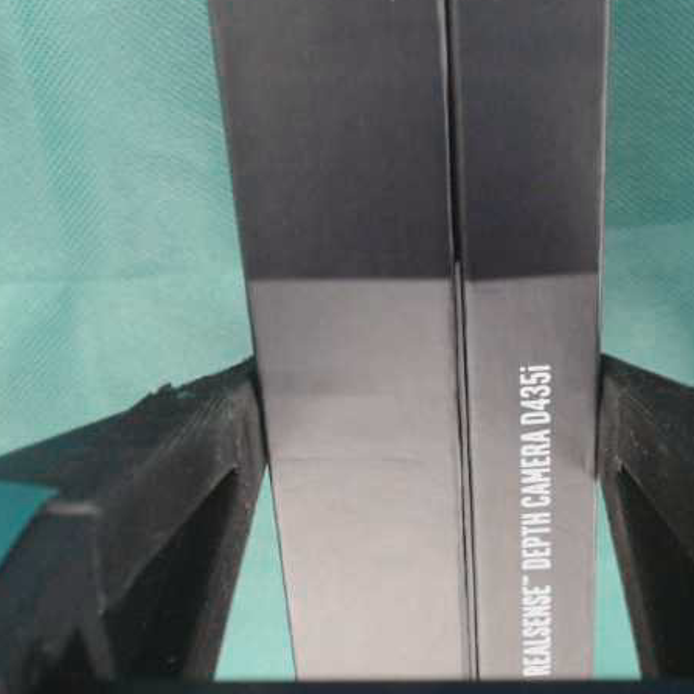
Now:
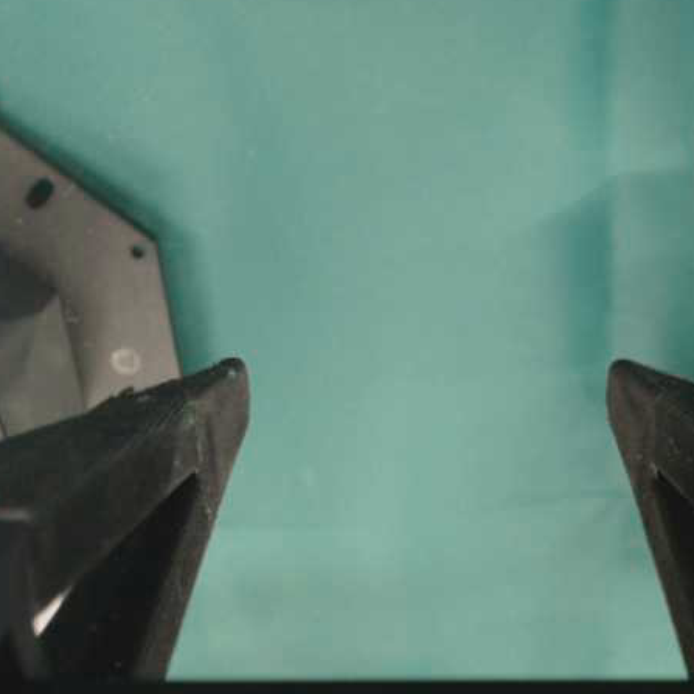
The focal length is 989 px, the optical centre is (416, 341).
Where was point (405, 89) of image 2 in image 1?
out of view
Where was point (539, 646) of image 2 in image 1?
hidden
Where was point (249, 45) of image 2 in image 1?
out of view
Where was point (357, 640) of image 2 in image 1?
out of view
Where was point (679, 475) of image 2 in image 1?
on the gripper
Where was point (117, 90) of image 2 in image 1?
out of view
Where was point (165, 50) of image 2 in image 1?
out of view
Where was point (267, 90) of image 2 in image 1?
out of view
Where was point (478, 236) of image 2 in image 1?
out of view
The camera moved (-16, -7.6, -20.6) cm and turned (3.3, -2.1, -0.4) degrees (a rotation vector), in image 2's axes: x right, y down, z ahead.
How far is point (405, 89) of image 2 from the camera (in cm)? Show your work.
Match in image 1: out of view, so can't triangulate
Estimated depth ≈ 36.9 cm
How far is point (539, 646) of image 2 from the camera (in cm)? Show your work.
Match in image 1: hidden, so can't triangulate
Estimated depth ≈ 47.4 cm
